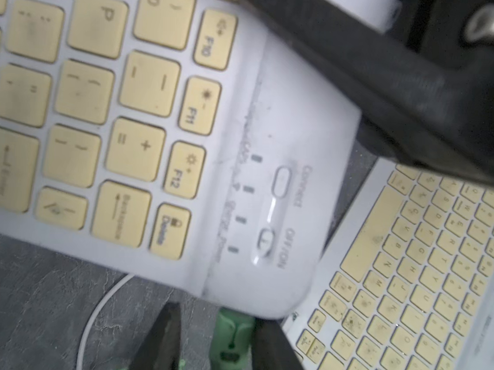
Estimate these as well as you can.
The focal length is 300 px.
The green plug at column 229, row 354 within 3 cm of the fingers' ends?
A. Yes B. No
A
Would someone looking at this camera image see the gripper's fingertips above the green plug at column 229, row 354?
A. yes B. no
A
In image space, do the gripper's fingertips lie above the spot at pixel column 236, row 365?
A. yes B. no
A
